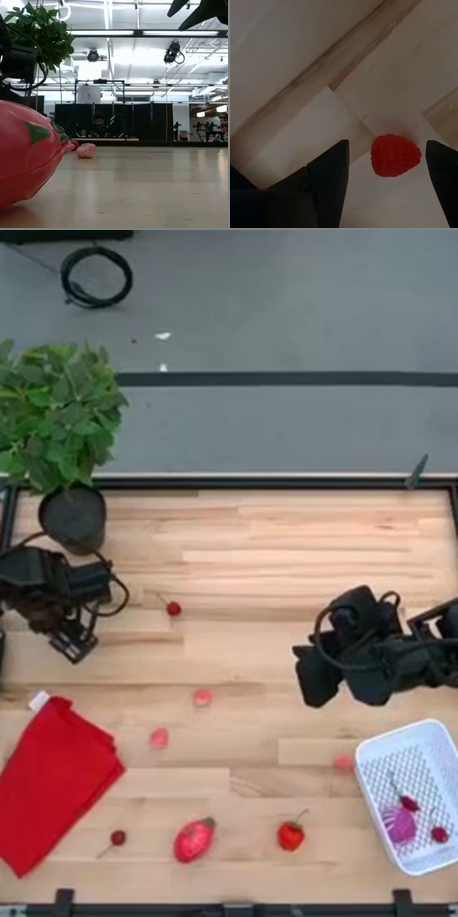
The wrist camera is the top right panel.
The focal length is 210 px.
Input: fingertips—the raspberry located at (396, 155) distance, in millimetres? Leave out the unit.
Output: 6
